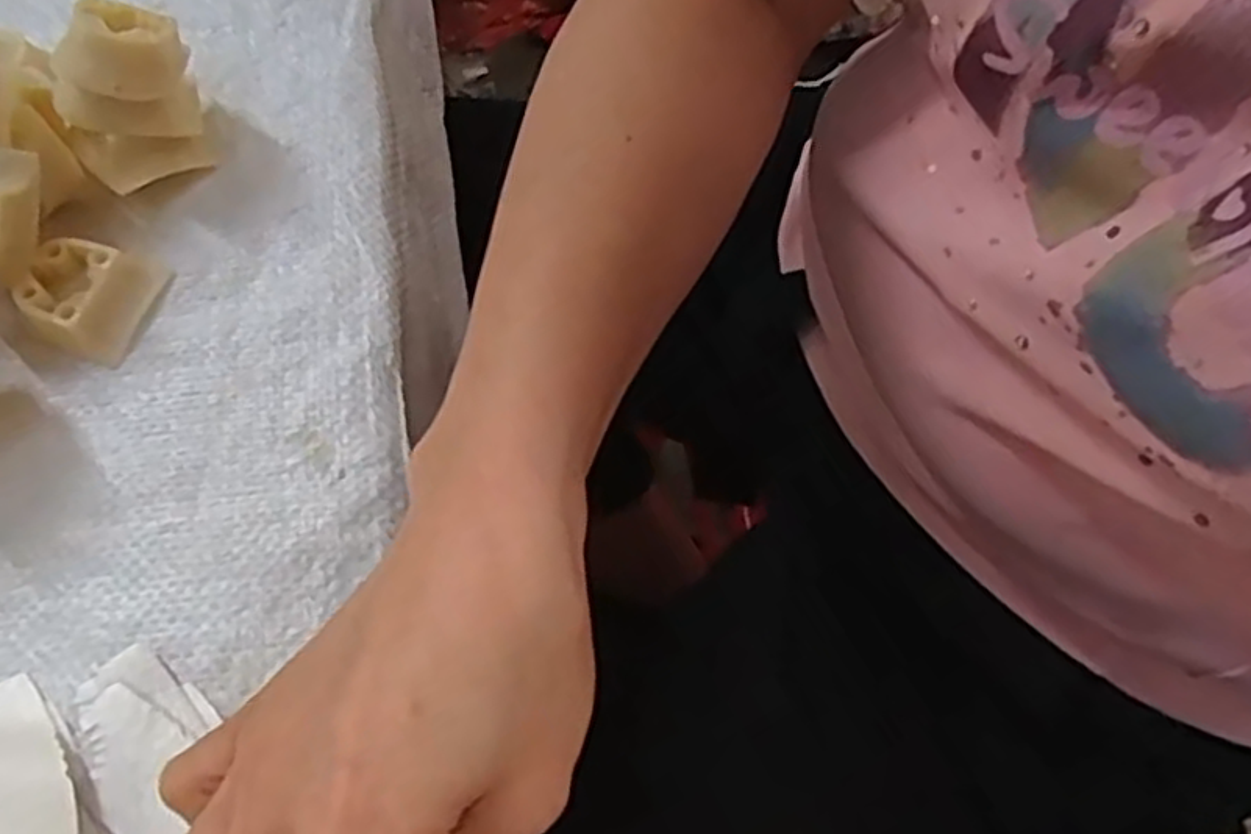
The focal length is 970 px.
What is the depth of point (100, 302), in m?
0.307
